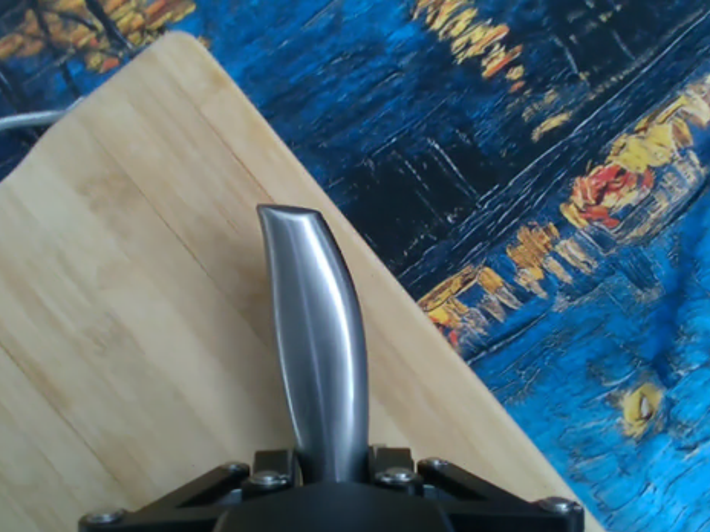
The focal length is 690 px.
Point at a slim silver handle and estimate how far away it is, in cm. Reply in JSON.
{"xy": [315, 300], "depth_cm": 16.7}
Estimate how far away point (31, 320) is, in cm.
28.6
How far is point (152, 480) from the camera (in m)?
0.287
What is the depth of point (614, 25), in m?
0.291
